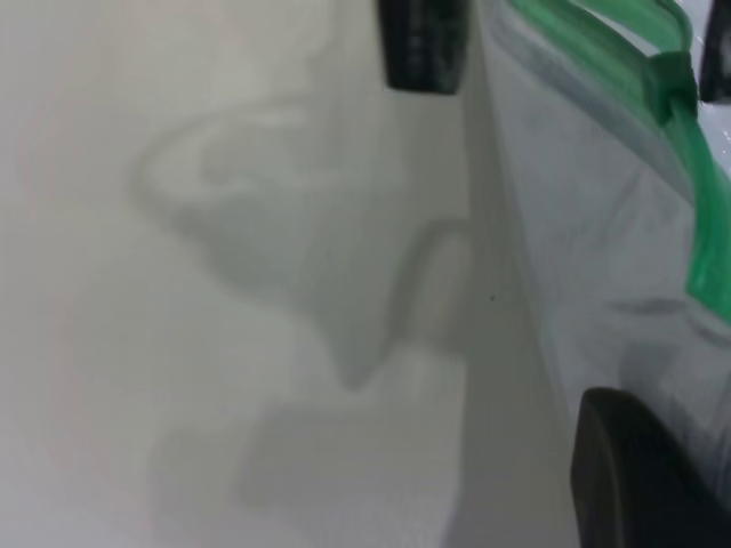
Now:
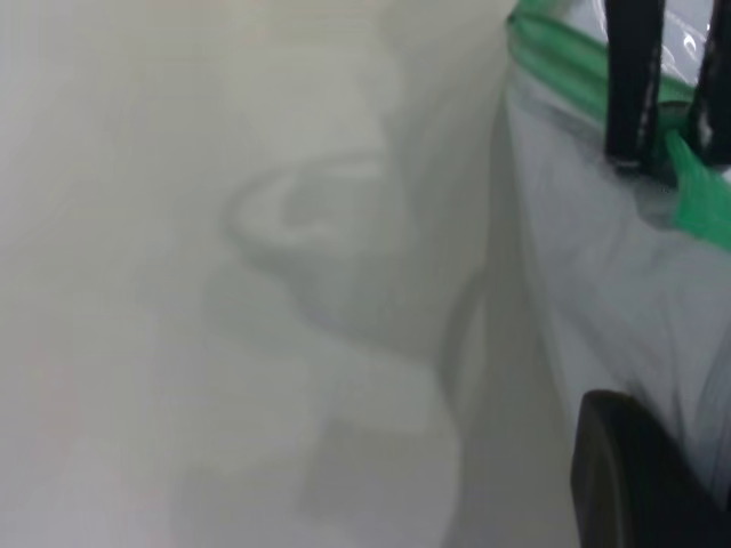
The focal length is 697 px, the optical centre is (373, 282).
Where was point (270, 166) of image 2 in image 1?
[175, 121]
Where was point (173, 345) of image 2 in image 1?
[79, 336]
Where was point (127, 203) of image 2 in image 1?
[16, 178]
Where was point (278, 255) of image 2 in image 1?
[191, 223]
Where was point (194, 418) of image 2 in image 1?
[109, 415]
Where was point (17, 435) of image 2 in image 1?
out of view
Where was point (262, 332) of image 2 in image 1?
[178, 313]
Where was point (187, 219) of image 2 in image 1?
[86, 191]
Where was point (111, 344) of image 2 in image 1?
[9, 340]
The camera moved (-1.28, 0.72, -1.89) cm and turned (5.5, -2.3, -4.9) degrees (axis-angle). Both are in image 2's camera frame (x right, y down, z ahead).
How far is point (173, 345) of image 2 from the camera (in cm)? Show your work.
Same point in image 1: (79, 336)
Lens distortion: small
Without the rotation = (79, 336) rotated by (-5.5, 2.3, 4.9) degrees = (102, 378)
Parallax in x = 102 - 173 = -71 px
Pixels from centre = 102 - 373 = -271 px
Depth = (focal length * move right - pixels from centre * move ahead) / parallax = (697 * (-1.28) - (-271) * (-1.89)) / (-71) = (-892.16 - 512.19) / (-71) = -1404.35 / (-71) = 19.8 cm
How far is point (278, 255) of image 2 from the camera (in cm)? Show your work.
Same point in image 1: (191, 223)
Lens distortion: small
Without the rotation = (191, 223) rotated by (-5.5, 2.3, 4.9) degrees = (224, 276)
Parallax in x = 224 - 278 = -54 px
Pixels from centre = 224 - 373 = -149 px
Depth = (focal length * move right - pixels from centre * move ahead) / parallax = (697 * (-1.28) - (-149) * (-1.89)) / (-54) = (-892.16 - 281.61) / (-54) = -1173.77 / (-54) = 21.7 cm
